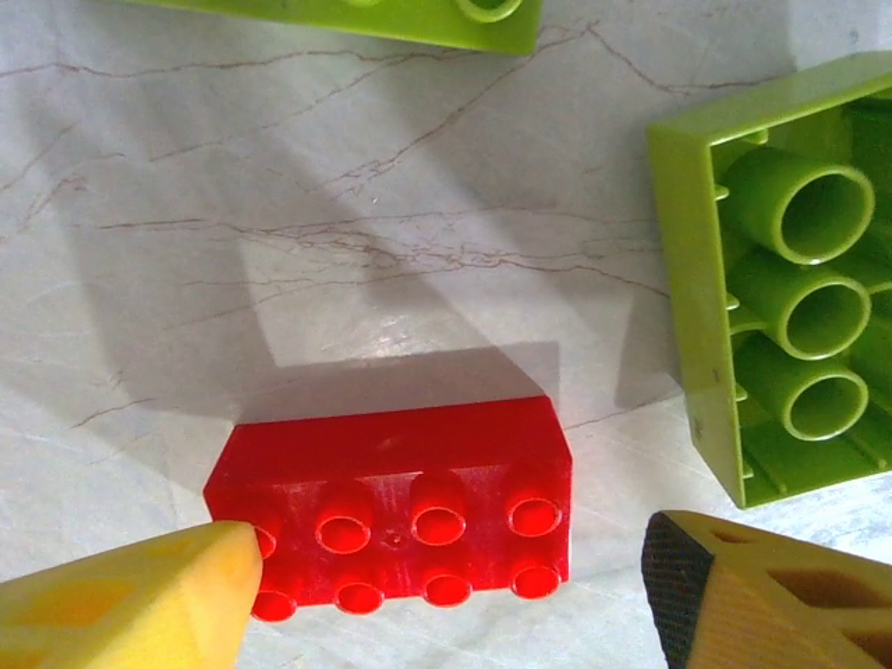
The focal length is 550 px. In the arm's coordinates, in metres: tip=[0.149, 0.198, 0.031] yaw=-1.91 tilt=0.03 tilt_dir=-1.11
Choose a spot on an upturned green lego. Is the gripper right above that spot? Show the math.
Upturned green lego: pixel (781, 279)
Where the gripper would land: (447, 534)
Offset right in the picture ≈ 0.049 m
Offset up in the picture ≈ 0.044 m
Picture right, in the arm's axes = (cos(yaw), sin(yaw)) = (cos(-1.91), sin(-1.91)) = (-0.333, -0.943)
Picture up, in the arm's axes = (-sin(yaw), cos(yaw)) = (0.943, -0.333)
Move = offset right * picture right + offset up * picture up = 0.049 * (-0.333, -0.943) + 0.044 * (0.943, -0.333) = (0.025, -0.061) m
Goal = tip + move = (0.149, 0.198) + (0.025, -0.061) = (0.174, 0.137) m
Length of the move = sqrt(0.025^2 + (-0.061)^2) = 0.066 m
Lined up (within 0.02 m)? 0.066 >= 0.02, so no
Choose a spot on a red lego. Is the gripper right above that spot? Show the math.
Red lego: pixel (404, 502)
Where the gripper would land: (447, 534)
Offset right in the picture ≈ -0.007 m
Offset up in the picture ≈ 0.006 m
Picture right, in the arm's axes = (cos(yaw), sin(yaw)) = (cos(-1.91), sin(-1.91)) = (-0.333, -0.943)
Picture up, in the arm's axes = (-sin(yaw), cos(yaw)) = (0.943, -0.333)
Move = offset right * picture right + offset up * picture up = -0.007 * (-0.333, -0.943) + 0.006 * (0.943, -0.333) = (0.008, 0.005) m
Goal = tip + move = (0.149, 0.198) + (0.008, 0.005) = (0.157, 0.203) m
Length of the move = sqrt(0.008^2 + 0.005^2) = 0.009 m
Lined up (within 0.02 m)? 0.009 < 0.02, so yes
